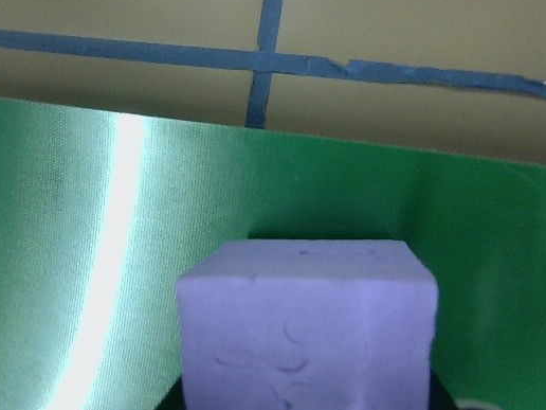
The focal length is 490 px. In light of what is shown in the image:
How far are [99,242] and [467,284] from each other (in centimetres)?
13.7

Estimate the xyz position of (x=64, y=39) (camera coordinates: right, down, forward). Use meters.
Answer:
(-0.114, -0.090, 0.264)

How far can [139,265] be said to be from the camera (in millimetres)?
190

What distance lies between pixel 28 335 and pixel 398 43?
21.1 centimetres

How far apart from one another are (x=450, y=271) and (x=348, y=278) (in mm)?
64

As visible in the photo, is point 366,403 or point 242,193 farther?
point 242,193

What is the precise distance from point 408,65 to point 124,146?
0.459ft

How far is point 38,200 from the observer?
19.4 cm

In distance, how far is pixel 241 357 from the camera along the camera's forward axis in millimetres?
128

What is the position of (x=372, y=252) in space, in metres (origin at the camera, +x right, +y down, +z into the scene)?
(0.031, 0.015, 0.153)

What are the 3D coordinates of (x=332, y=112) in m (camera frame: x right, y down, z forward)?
(0.030, -0.046, 0.242)

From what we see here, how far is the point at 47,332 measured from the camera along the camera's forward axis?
198 millimetres

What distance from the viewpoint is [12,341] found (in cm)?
20.0

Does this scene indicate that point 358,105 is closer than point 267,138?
No

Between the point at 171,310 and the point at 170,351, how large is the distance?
0.016 meters

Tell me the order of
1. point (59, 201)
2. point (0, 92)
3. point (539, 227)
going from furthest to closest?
point (0, 92) > point (59, 201) > point (539, 227)

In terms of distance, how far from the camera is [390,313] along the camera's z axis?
0.123 m

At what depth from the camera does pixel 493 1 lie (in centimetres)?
22.8

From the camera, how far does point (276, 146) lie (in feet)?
0.581

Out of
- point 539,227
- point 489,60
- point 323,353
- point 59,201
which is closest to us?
point 323,353

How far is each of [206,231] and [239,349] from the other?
0.213 feet

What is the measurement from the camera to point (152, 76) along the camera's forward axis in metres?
0.258
